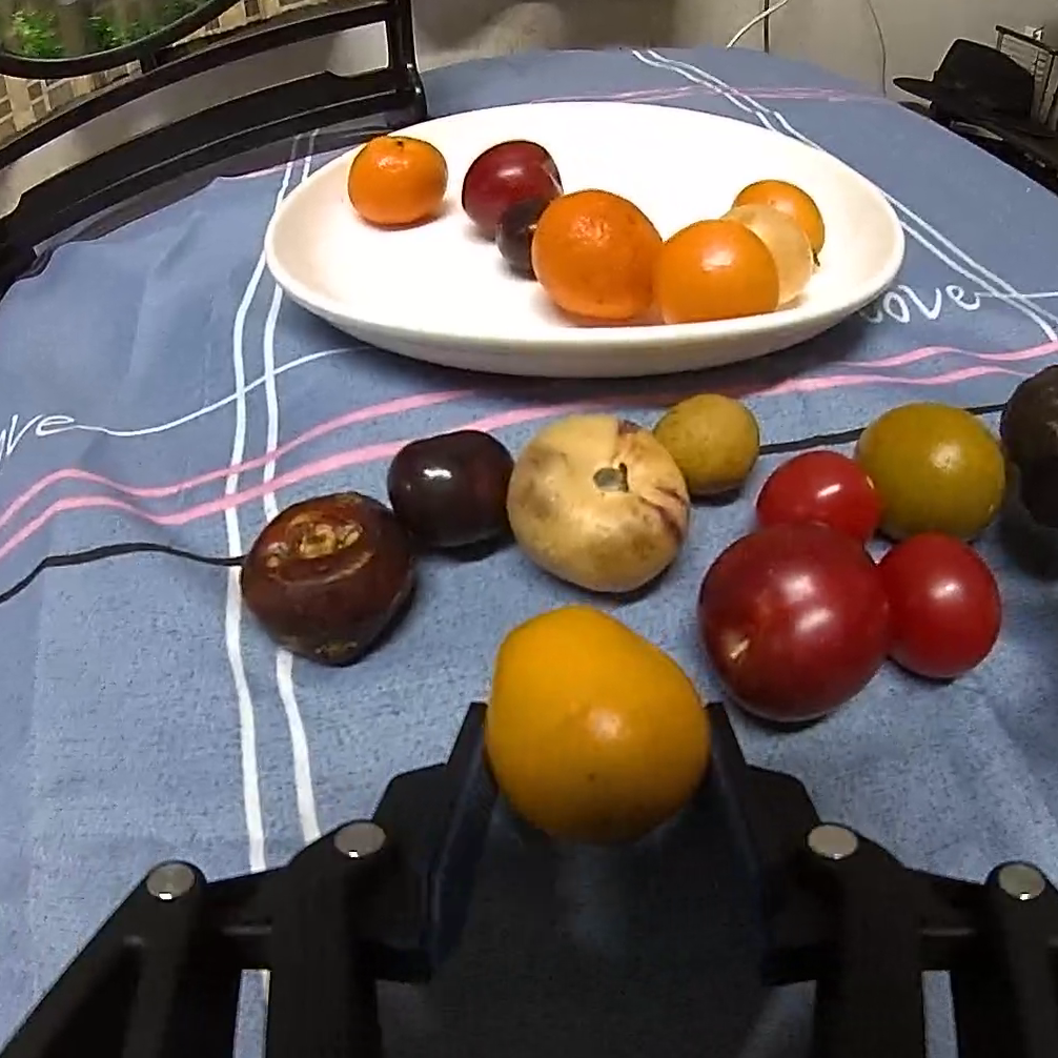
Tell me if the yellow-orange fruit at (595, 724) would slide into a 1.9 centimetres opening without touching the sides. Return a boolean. false
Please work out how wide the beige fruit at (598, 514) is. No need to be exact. approx. 4 centimetres
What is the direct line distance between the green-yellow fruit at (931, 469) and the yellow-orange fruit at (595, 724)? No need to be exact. approx. 10 centimetres
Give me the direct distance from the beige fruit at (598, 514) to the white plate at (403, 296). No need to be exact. approx. 14 centimetres
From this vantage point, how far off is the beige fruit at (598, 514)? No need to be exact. approx. 13 centimetres
